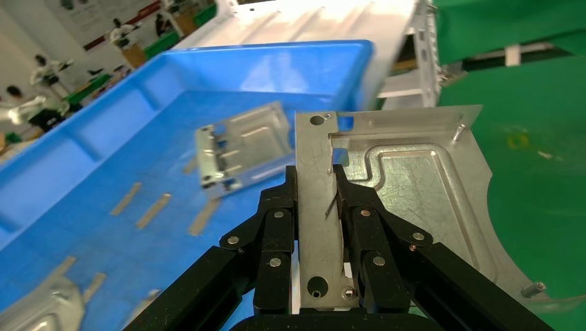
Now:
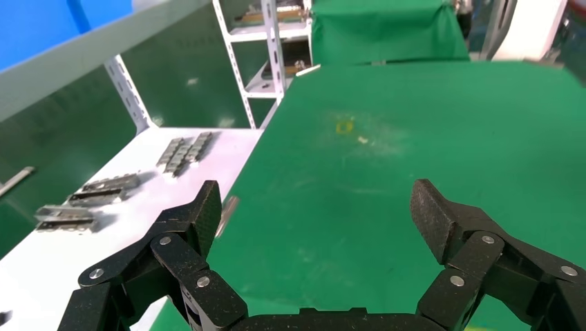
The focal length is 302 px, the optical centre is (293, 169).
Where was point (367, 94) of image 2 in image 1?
[535, 100]
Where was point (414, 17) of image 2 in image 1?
out of view
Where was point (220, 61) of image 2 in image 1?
hidden
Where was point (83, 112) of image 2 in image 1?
hidden
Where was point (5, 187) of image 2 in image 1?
hidden
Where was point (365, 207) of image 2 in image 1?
[572, 230]
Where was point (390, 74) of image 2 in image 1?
[559, 71]
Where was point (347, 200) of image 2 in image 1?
[545, 222]
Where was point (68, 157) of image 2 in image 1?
hidden
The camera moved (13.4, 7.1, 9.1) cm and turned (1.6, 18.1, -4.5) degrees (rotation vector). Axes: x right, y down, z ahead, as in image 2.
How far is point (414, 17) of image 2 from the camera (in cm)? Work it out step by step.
In image 1: out of view, so can't triangulate
Depth by eye: about 118.7 cm
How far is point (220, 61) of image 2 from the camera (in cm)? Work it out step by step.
In image 1: hidden, so can't triangulate
Depth by eye: about 317.9 cm
